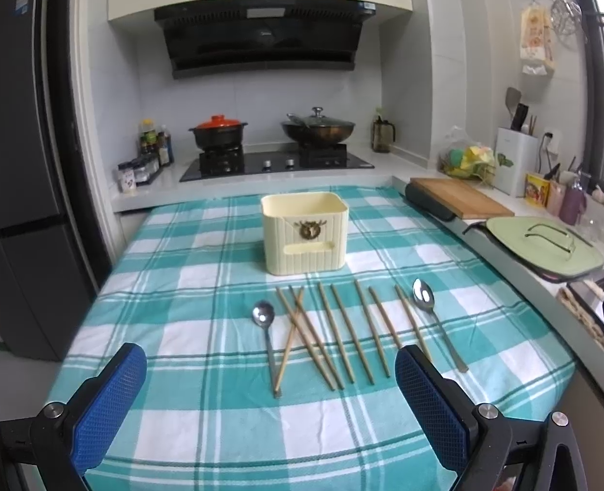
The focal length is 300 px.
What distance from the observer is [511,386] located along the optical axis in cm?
30.9

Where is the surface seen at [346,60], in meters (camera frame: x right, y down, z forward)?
(0.240, -0.894, 1.238)

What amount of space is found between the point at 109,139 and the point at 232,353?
0.932 meters

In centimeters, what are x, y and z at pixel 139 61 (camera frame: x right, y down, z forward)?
(-76.7, -93.6, 110.7)

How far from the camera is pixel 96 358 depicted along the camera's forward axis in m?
0.354

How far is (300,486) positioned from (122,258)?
0.629 meters

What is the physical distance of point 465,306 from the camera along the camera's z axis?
1.564ft

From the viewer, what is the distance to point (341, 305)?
488 mm

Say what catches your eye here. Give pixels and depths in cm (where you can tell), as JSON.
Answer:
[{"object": "teal checked tablecloth", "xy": [199, 406], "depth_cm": 30.9}, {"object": "dark fridge", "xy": [6, 174]}, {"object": "cream utensil holder", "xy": [304, 233], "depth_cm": 53.5}]

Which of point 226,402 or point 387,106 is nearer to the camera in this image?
point 226,402

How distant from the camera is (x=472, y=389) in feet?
1.054

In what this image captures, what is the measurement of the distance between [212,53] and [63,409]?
1.394 meters

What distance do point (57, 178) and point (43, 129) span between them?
7.38 inches

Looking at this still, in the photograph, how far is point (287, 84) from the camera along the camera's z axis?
4.368ft

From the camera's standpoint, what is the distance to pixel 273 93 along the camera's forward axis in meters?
1.342

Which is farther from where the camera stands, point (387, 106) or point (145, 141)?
point (387, 106)

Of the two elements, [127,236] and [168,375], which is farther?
[127,236]

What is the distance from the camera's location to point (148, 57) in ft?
3.649
